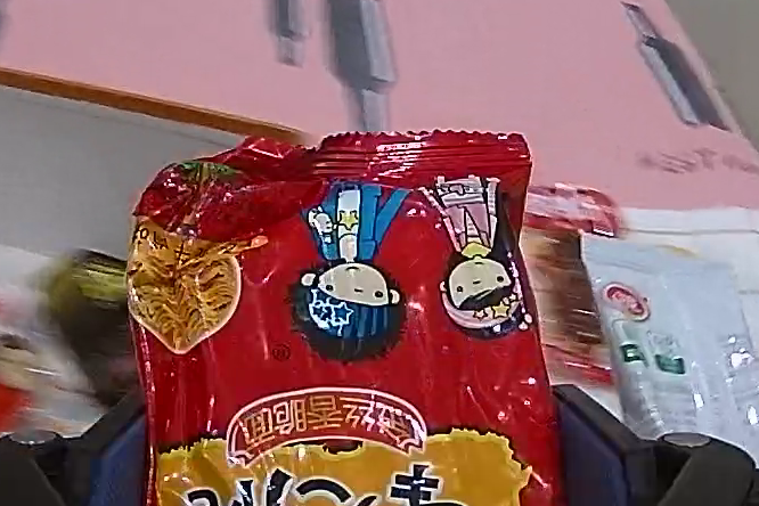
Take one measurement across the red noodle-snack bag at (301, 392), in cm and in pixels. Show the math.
Real span ≈ 6.2 cm
Opposite edges: (144, 396), (551, 387)
Span in pixels = √((551 − 144)² + (396 − 387)²) = 407 px
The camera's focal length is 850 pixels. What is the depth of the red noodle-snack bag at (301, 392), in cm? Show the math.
Distance from the camera = focal length × real span / span in pixels = 850 × 6.2 / 407 = 12.9 cm
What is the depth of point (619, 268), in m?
0.245
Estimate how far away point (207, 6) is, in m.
0.590
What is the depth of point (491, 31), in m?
0.637
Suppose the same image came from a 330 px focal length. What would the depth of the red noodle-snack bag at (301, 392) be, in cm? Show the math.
Distance from the camera = focal length × real span / span in pixels = 330 × 6.2 / 407 = 5.0 cm
